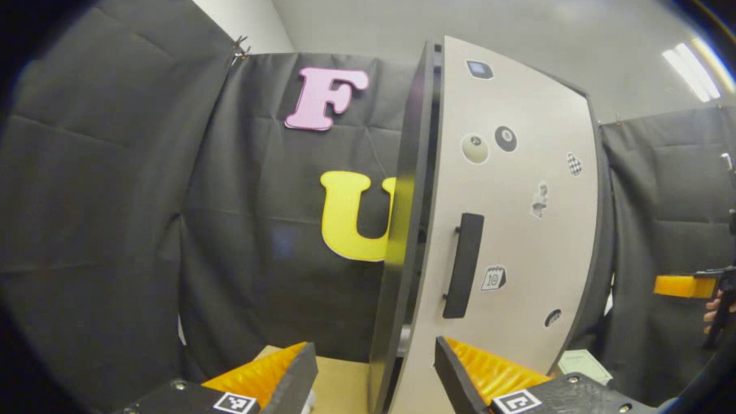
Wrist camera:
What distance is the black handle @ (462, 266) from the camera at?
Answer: 34.5 cm
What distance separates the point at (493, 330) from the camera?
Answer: 36.0 cm
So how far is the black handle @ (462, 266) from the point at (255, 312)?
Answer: 79.4 cm
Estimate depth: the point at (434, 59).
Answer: 39.3 cm
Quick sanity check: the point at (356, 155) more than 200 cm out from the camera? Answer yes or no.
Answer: No
